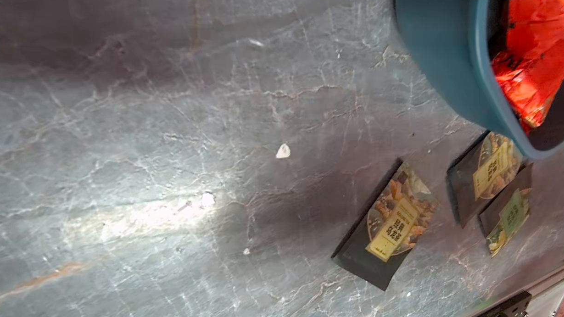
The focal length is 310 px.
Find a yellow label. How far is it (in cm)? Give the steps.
Position in the image: (395, 229)
Edge pixels: (376, 256), (411, 205)
Apparent span = √((411 - 376)² + (256 - 205)²) = 62 px
Physical span ≈ 4.9 cm
Depth = focal length · physical span / apparent span = 310 · 4.9 / 62 = 24.5 cm
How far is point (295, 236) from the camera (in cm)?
20.8
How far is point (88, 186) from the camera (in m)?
0.136
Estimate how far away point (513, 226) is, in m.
0.362
